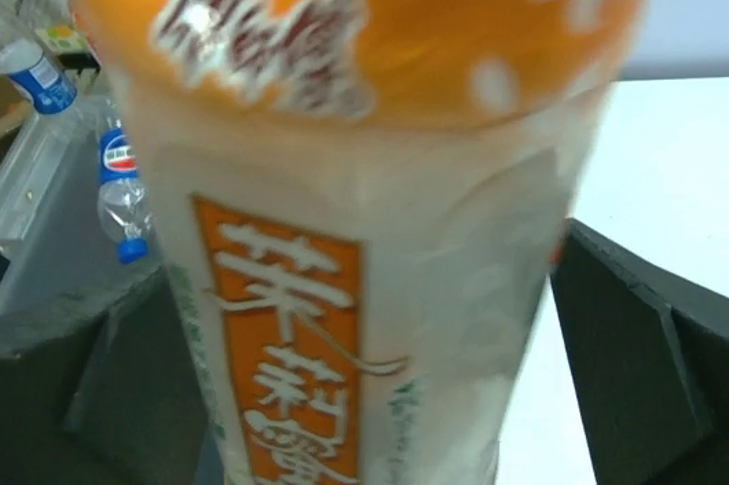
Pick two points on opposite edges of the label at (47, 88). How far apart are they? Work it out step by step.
Physical size ≈ 6.3 cm
Endpoints: (30, 68), (64, 109)
Size in the image = √((64 − 30)² + (109 − 68)²) = 53 px
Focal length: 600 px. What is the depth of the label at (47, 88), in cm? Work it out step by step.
Depth = focal length × physical size / size in the image = 600 × 6.3 / 53 = 71.3 cm
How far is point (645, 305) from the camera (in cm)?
9.2
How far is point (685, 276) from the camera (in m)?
0.589
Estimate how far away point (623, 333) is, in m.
0.102
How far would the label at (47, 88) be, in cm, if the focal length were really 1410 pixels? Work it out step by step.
Depth = focal length × physical size / size in the image = 1410 × 6.3 / 53 = 167.6 cm
